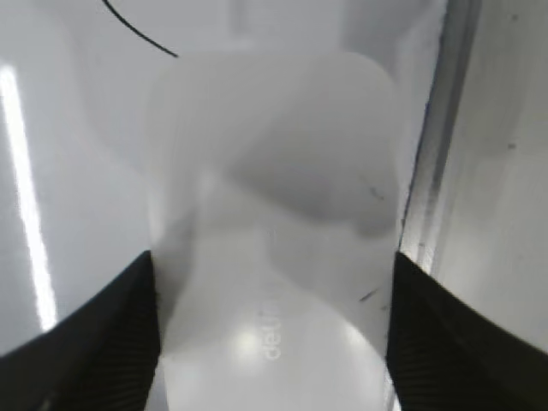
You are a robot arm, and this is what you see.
direct distance the surface at (x=443, y=33)–the surface at (x=115, y=173) (cm) = 17.2
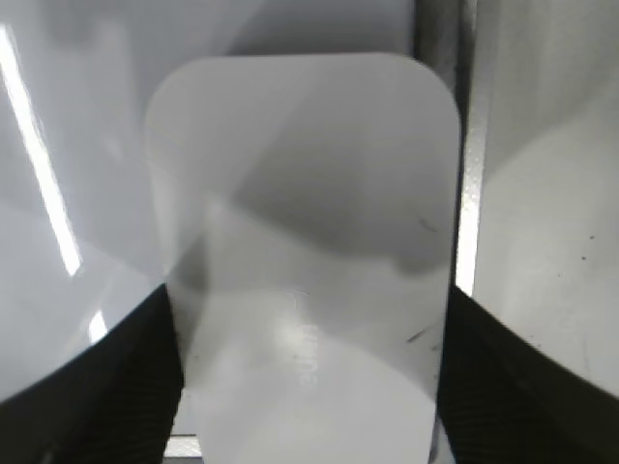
direct distance the surface at (x=588, y=171)–the surface at (x=262, y=211) (cm) = 9.2
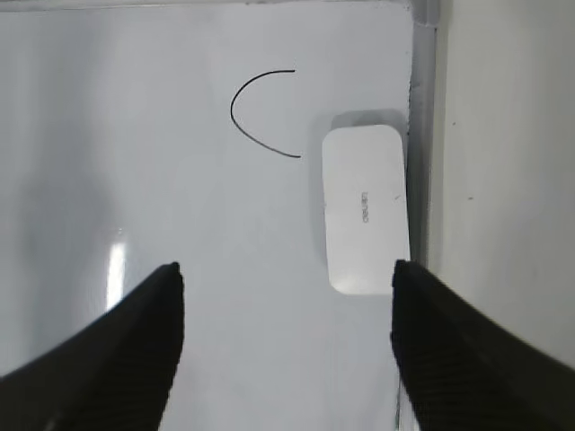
direct distance the surface at (x=222, y=387)–the surface at (x=304, y=346) (cm) = 8.1
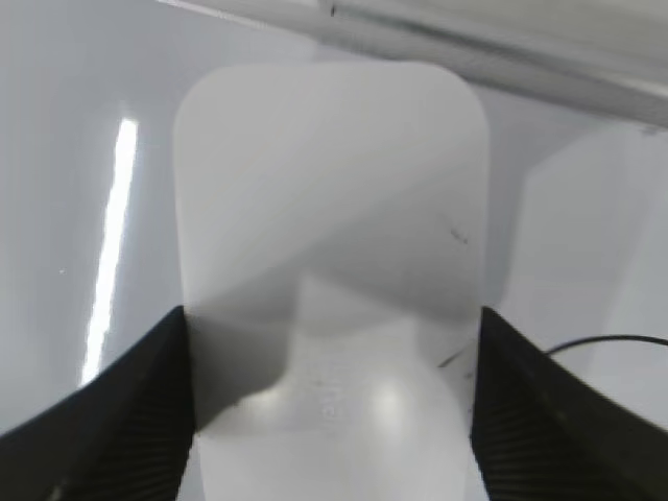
direct distance the surface at (x=592, y=341)–the surface at (x=590, y=195) (cm) = 5.0
